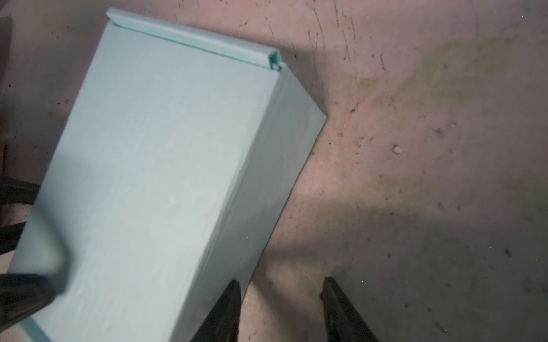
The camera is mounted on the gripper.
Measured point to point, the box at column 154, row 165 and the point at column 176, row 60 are 2 inches apart.
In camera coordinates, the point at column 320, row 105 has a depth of 4 inches.
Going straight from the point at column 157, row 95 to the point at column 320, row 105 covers 3 inches.
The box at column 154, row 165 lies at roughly 3 inches from the camera.
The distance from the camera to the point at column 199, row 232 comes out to 3 inches.
